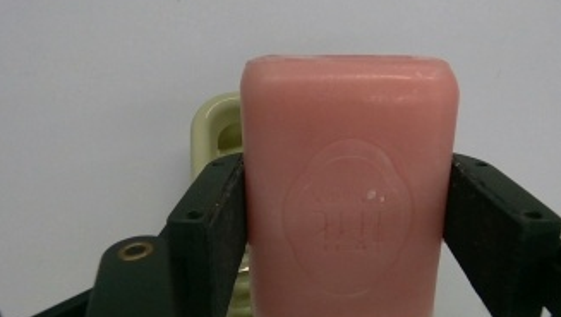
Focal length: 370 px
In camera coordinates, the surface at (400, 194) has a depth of 82 millimeters.
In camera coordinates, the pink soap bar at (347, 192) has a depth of 82 millimeters.
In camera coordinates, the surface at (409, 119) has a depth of 79 millimeters.
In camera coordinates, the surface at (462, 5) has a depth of 254 millimeters.
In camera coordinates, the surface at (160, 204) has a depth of 185 millimeters.
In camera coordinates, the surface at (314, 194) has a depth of 83 millimeters.
